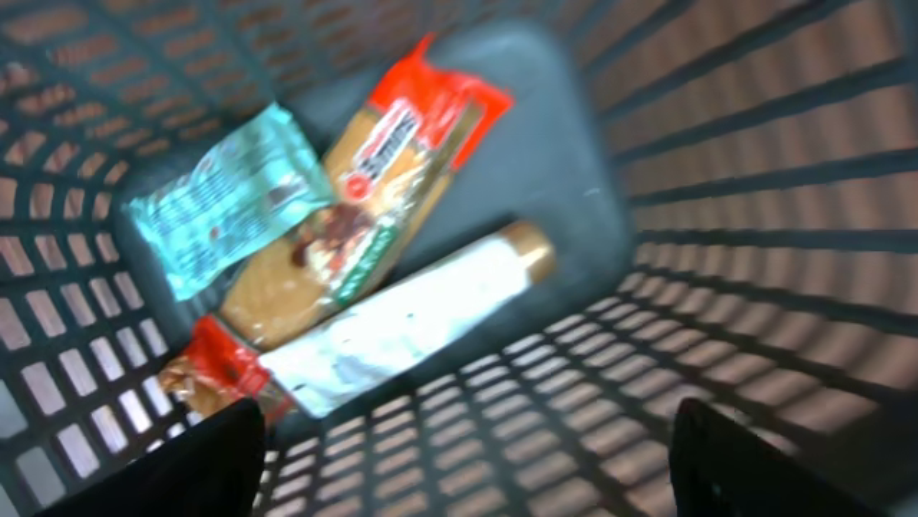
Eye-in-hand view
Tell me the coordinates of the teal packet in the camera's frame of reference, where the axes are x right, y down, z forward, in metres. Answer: -0.163, -0.031, 0.310
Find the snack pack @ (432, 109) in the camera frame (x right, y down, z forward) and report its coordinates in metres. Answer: -0.020, -0.102, 0.318
